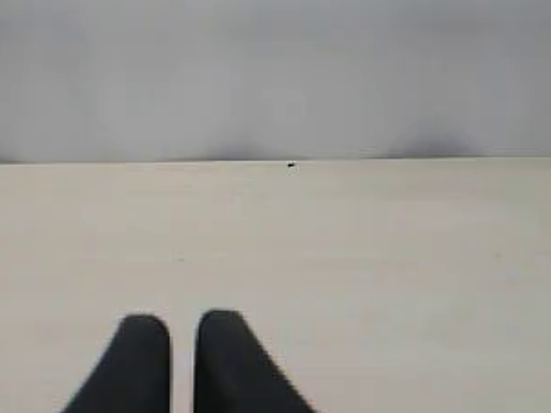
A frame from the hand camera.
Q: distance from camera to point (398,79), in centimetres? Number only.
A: 75.3
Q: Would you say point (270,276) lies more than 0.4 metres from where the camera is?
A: Yes
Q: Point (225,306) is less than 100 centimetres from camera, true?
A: Yes
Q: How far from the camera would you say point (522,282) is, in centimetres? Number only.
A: 60.8
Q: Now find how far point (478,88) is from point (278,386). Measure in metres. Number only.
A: 0.700
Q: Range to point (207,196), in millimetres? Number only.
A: 692
